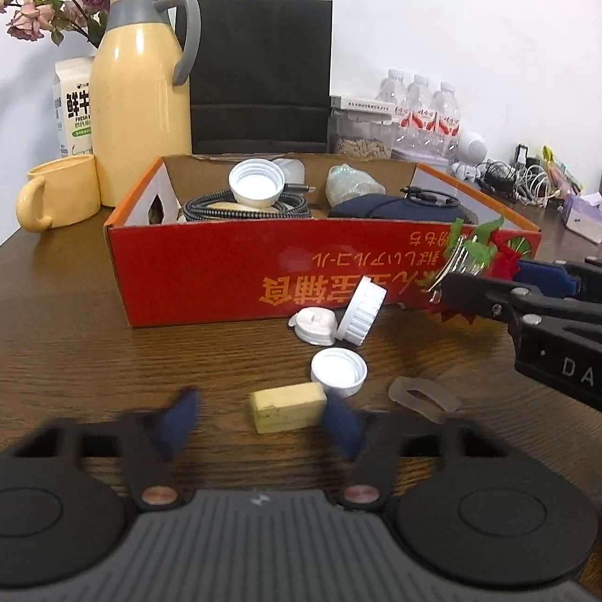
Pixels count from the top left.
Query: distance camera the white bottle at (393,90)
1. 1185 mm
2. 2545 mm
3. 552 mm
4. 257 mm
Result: 3.
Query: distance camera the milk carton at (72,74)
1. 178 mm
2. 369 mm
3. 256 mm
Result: 2.
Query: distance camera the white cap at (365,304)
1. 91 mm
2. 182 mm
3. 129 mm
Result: 2.
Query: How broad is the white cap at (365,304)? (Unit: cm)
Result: 1.6 cm
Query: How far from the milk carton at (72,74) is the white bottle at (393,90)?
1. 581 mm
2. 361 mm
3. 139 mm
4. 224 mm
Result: 1.
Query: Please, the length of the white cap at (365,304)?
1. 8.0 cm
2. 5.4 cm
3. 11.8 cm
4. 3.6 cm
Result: 4.
